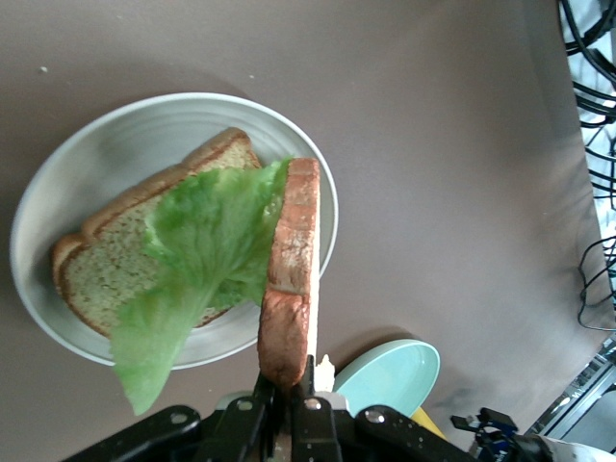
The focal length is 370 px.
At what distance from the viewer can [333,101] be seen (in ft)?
0.87

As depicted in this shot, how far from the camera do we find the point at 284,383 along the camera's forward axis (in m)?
0.13

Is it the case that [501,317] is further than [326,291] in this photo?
Yes

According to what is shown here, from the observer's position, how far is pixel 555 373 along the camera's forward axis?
0.97 m

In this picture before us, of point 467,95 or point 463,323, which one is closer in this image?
point 467,95

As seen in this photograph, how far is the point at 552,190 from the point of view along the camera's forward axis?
1.583 ft

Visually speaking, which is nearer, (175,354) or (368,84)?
(175,354)

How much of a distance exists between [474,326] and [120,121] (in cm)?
55.0

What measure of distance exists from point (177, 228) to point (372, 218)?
0.613 feet

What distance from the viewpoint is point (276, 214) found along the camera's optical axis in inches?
7.83

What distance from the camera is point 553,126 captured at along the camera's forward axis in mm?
415

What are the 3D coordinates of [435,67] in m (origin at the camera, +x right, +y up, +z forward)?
(0.098, 0.133, 0.294)

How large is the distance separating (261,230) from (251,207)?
14 mm

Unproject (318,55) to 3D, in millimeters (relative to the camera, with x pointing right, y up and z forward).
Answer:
(4, 117, 242)

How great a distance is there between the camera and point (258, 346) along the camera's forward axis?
0.13 metres

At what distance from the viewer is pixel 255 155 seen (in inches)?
9.55

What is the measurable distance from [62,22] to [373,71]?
0.620 feet
